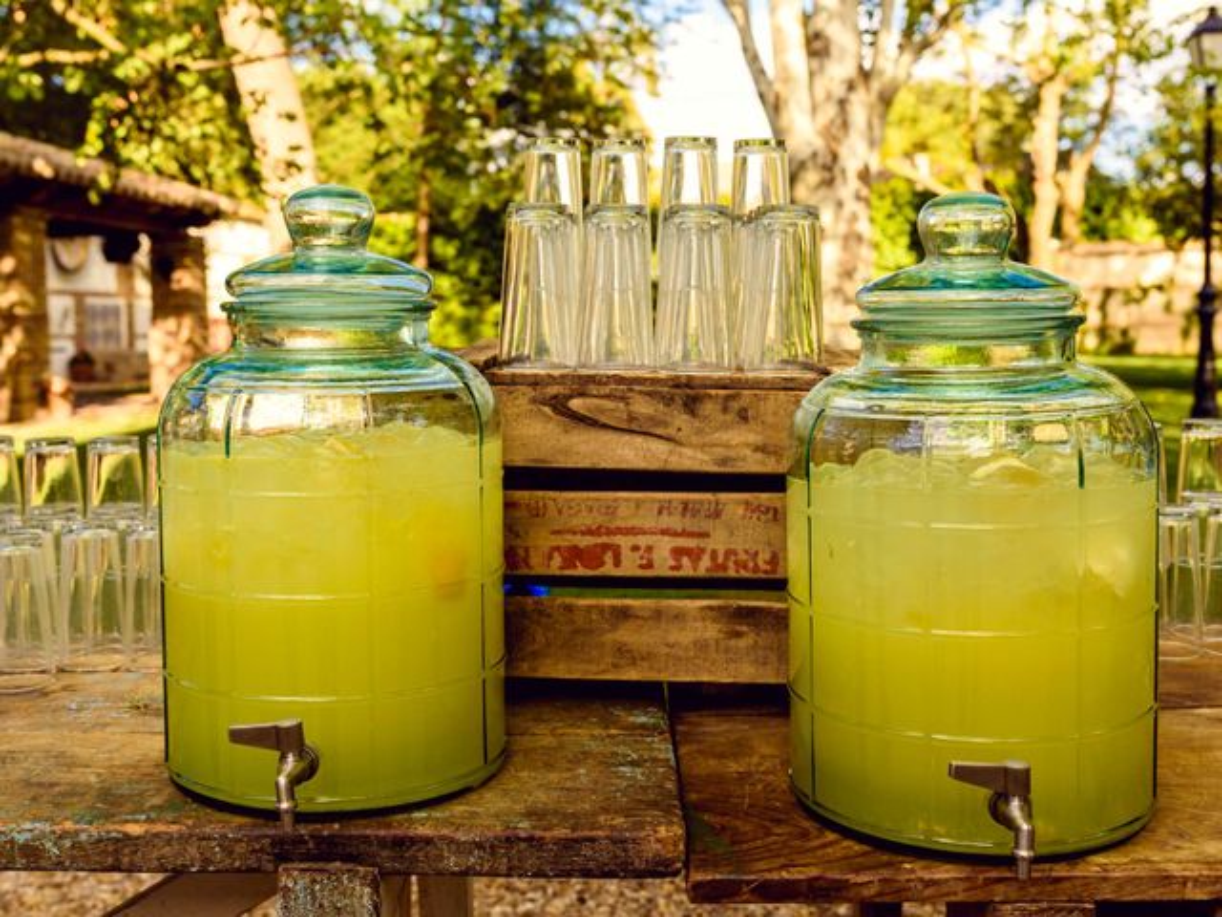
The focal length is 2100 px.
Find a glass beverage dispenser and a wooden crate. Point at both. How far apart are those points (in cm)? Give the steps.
Glass beverage dispenser: pixel (972, 562), depth ≈ 135.4 cm
Wooden crate: pixel (646, 524), depth ≈ 163.1 cm
Difference in the image plane ≈ 20.7 cm
Depth difference = 163.1 − 135.4 = 27.7 cm
Distance = √(difference in the image plane² + depth difference²) = √(20.7² + 27.7²) = 34.6 cm
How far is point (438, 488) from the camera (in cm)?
142.3
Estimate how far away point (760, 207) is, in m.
1.740
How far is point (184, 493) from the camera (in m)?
1.427
